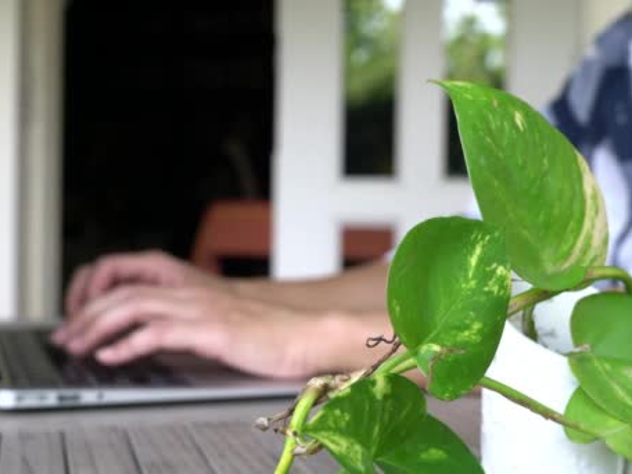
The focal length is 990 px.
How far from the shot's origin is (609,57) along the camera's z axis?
1.31 m

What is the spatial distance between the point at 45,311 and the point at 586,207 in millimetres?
3056

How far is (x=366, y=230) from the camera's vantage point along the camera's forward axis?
2456mm

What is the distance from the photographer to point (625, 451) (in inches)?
11.6

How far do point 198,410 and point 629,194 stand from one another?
80cm

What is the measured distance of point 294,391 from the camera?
68 cm

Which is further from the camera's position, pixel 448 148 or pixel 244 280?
pixel 448 148

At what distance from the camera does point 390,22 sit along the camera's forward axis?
242cm

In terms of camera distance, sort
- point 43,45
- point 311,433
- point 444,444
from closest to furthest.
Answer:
1. point 311,433
2. point 444,444
3. point 43,45

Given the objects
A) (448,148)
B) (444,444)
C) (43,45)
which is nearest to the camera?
(444,444)

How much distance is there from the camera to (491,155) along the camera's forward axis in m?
0.25

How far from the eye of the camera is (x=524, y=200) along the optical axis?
0.26m

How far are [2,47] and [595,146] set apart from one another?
1.72 meters

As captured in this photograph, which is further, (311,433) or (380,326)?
(380,326)

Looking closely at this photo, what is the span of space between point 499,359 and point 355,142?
211cm

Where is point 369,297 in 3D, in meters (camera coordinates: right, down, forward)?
(0.06, 0.07, 1.16)

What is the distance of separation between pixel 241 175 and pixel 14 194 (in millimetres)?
4190

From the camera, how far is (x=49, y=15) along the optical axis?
3.25 m

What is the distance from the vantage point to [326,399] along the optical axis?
257 mm

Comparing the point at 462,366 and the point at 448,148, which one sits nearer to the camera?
the point at 462,366

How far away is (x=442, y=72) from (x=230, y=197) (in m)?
4.70

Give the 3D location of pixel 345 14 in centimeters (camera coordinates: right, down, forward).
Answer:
(7, -54, 242)

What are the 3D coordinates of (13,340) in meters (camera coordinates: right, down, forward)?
(-0.29, 0.10, 0.95)
